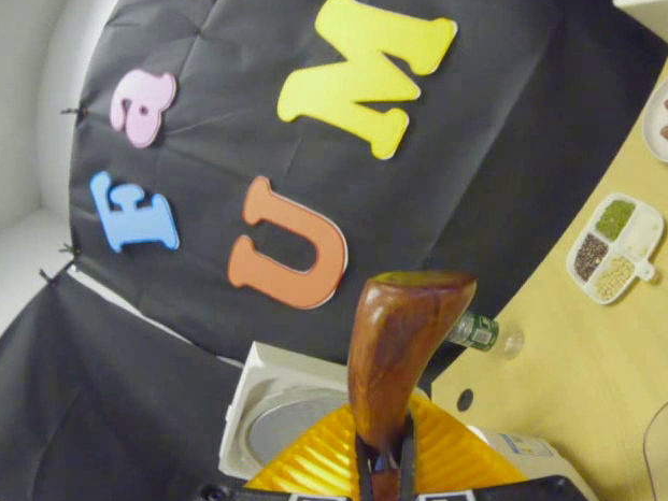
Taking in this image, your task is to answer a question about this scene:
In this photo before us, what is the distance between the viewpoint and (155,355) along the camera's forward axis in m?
0.933

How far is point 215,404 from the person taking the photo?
2.998 feet

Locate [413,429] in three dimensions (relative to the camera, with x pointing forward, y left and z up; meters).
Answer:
(0.102, -0.026, -0.071)

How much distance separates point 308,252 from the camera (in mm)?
768

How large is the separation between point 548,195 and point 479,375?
453 millimetres

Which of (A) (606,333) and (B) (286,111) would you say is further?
(B) (286,111)

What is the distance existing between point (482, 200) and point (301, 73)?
0.488 metres

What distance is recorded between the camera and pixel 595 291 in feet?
1.243

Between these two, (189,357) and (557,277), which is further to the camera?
(189,357)

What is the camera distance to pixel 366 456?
0.092 metres

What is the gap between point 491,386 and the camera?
0.551 metres

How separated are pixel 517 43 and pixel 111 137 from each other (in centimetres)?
102.3

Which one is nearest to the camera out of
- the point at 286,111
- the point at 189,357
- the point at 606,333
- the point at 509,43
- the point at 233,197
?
the point at 606,333

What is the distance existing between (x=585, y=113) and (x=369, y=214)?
521 mm

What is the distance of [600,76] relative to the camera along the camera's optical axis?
1.440 feet

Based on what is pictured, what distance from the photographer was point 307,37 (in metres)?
0.604

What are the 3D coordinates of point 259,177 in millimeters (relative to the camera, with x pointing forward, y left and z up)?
(734, 167, 181)

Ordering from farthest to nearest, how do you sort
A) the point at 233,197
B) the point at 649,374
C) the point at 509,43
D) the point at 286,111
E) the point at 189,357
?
1. the point at 189,357
2. the point at 233,197
3. the point at 286,111
4. the point at 509,43
5. the point at 649,374

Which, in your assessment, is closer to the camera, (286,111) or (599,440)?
(599,440)

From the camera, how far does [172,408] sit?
2.892ft

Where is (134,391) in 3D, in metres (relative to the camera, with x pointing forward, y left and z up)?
(0.887, 0.665, -0.502)

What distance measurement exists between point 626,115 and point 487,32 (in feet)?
1.133

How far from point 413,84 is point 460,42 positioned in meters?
0.143
